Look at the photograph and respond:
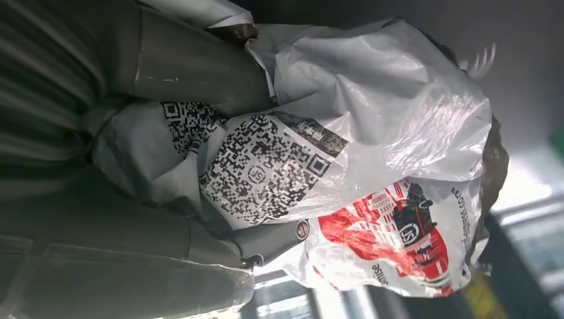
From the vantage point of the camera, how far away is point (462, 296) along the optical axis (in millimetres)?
262
